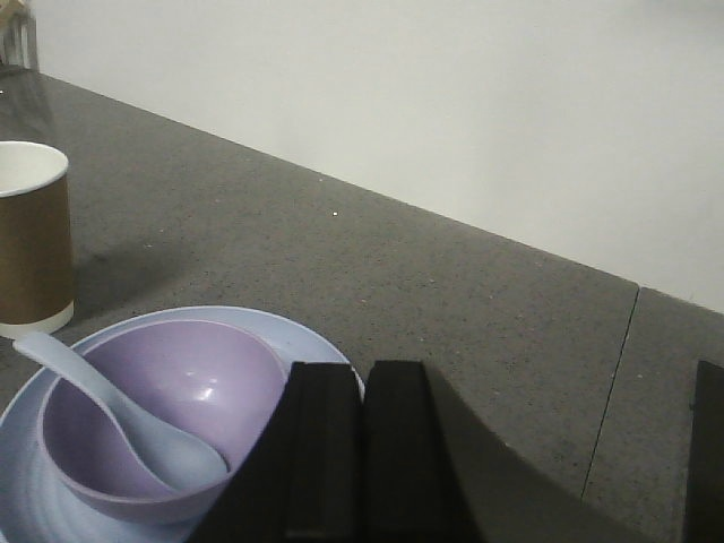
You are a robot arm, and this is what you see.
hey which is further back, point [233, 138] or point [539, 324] Point [233, 138]
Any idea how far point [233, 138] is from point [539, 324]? 20.4 inches
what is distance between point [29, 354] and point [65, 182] 5.3 inches
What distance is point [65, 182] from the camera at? 16.0 inches
